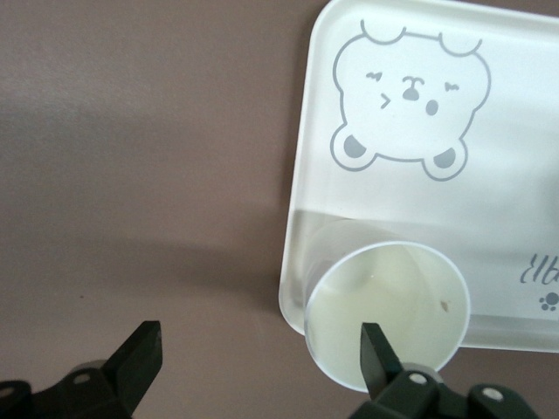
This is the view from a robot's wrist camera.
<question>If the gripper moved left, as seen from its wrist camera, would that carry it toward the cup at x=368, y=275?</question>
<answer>no</answer>
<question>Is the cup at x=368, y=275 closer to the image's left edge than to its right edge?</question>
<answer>no</answer>
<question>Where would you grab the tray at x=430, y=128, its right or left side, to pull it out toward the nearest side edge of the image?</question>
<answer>right</answer>
